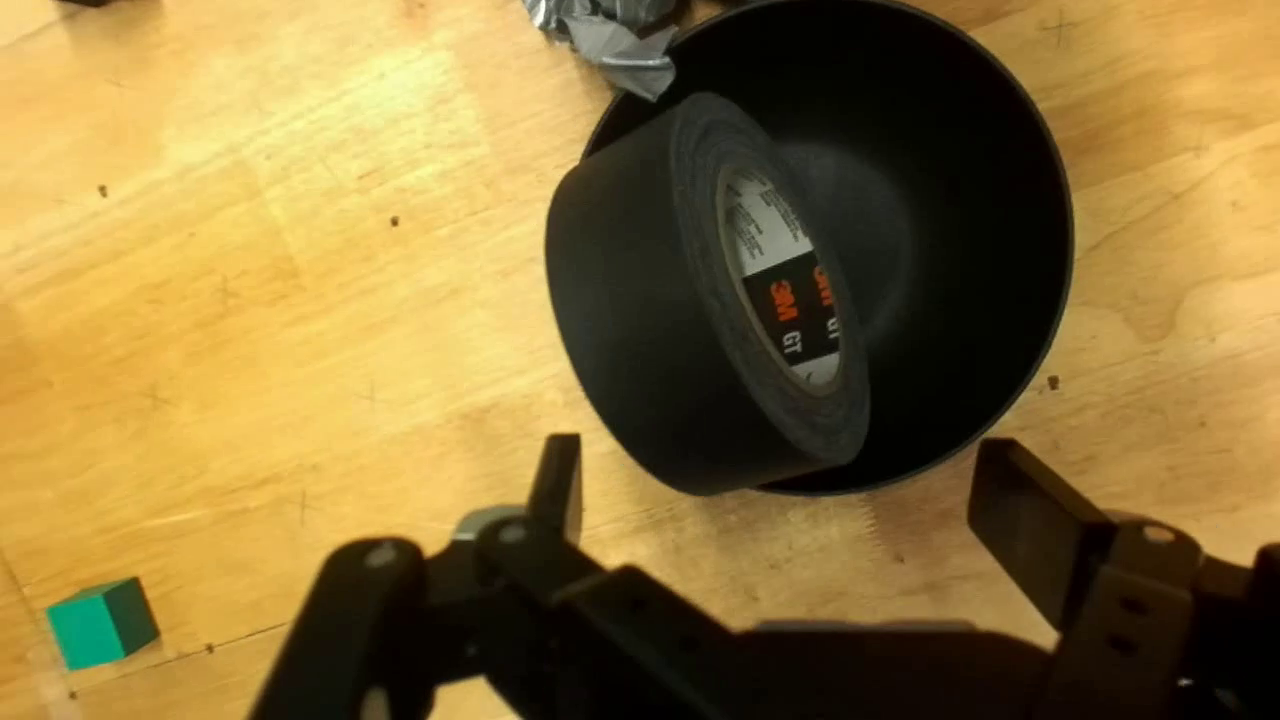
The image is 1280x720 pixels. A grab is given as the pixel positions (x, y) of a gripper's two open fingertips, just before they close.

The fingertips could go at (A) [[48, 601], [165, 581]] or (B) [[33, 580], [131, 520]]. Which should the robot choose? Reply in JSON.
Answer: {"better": "A", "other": "misses"}

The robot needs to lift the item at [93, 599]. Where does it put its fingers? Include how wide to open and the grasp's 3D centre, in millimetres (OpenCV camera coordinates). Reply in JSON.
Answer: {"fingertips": [[99, 541], [144, 683]], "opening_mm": 78, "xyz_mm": [-265, 127, 373]}

